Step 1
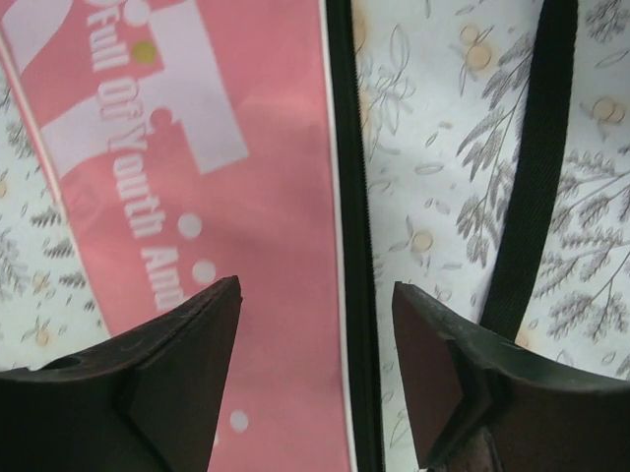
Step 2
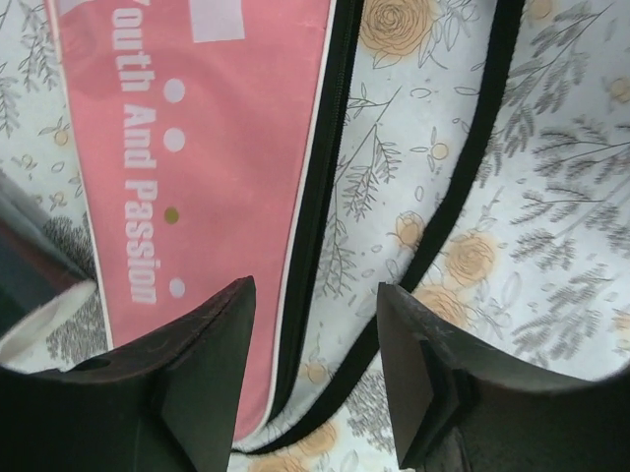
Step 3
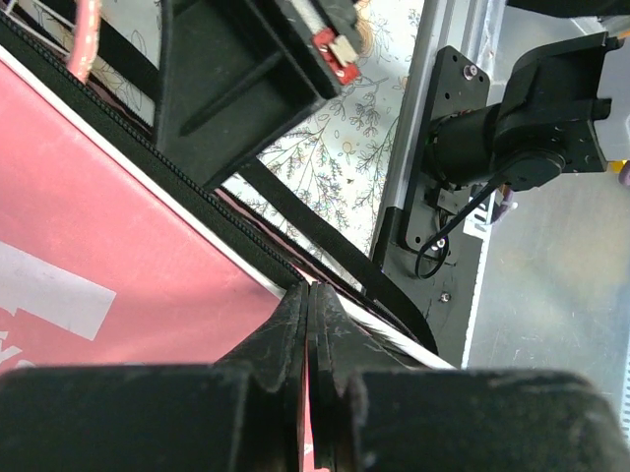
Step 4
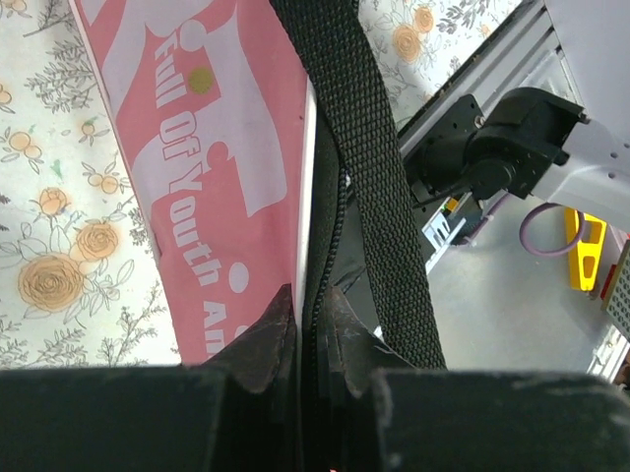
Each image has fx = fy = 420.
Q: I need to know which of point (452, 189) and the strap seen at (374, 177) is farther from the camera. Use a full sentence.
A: Looking at point (452, 189) and the strap seen at (374, 177), the one further back is point (452, 189).
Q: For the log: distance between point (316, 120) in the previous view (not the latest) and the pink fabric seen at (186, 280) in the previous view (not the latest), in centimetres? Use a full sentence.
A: The distance of point (316, 120) in the previous view (not the latest) from the pink fabric seen at (186, 280) in the previous view (not the latest) is about 21.9 cm.
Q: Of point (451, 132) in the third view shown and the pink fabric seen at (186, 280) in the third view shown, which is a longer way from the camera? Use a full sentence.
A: Between point (451, 132) in the third view shown and the pink fabric seen at (186, 280) in the third view shown, the more distant from the lens is point (451, 132) in the third view shown.
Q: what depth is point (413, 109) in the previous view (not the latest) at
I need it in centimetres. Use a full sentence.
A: From the lens, point (413, 109) in the previous view (not the latest) is about 38.2 cm away.
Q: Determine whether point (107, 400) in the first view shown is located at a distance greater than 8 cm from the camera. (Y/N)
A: N.
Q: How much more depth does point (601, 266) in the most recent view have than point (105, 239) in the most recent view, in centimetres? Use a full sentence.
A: Point (601, 266) in the most recent view is more remote from the camera than point (105, 239) in the most recent view by 34.7 cm.
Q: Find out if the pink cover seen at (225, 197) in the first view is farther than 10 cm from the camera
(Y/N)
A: Y.
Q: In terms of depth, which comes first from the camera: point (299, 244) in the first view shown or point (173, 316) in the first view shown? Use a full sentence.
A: Between point (299, 244) in the first view shown and point (173, 316) in the first view shown, the one closer to the camera is point (173, 316) in the first view shown.
